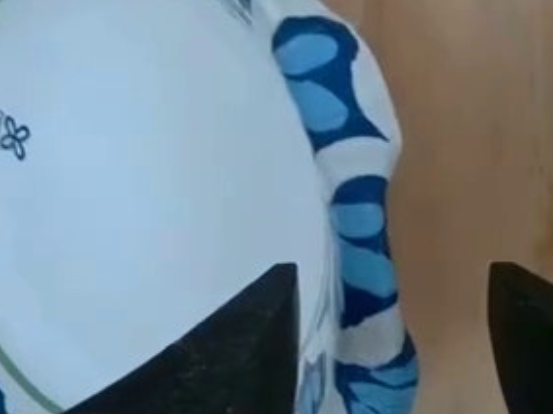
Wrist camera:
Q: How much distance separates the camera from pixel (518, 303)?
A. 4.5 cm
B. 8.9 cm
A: B
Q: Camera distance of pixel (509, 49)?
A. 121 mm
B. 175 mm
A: A
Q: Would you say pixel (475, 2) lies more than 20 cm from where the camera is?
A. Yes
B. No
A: B
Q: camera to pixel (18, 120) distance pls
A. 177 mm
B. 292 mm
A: A
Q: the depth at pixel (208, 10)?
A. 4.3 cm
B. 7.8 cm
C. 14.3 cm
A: C
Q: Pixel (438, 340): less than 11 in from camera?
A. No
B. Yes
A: B
